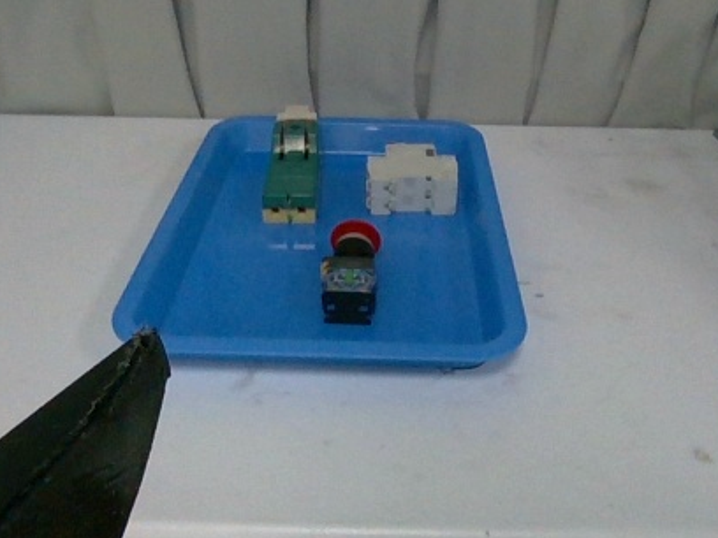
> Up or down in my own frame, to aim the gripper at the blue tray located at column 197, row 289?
Down.
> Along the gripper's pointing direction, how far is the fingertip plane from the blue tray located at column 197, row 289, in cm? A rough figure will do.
33 centimetres.
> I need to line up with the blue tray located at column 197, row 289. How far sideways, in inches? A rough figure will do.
5 inches to the left.
